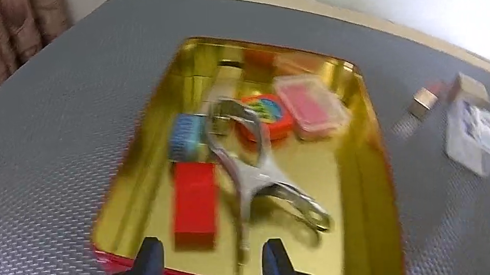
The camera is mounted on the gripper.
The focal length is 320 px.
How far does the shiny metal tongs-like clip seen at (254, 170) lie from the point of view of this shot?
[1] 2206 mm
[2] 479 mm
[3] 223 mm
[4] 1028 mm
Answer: [3] 223 mm
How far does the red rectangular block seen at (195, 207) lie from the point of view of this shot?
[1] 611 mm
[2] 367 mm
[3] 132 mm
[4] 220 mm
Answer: [4] 220 mm
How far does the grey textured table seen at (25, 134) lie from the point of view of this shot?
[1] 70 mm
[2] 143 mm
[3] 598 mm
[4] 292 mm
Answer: [4] 292 mm
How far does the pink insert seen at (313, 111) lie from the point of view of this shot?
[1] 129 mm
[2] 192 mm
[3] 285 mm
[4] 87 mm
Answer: [3] 285 mm
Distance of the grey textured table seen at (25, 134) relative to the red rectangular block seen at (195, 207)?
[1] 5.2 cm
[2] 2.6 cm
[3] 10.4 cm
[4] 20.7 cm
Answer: [4] 20.7 cm
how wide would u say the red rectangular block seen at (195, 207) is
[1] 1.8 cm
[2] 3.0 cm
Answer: [2] 3.0 cm
